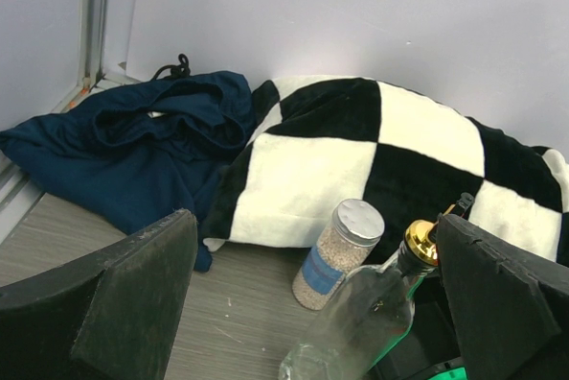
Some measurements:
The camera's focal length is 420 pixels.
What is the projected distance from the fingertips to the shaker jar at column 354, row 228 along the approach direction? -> Around 15.1 centimetres.
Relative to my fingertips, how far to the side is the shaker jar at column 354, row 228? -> 3.6 centimetres to the right.
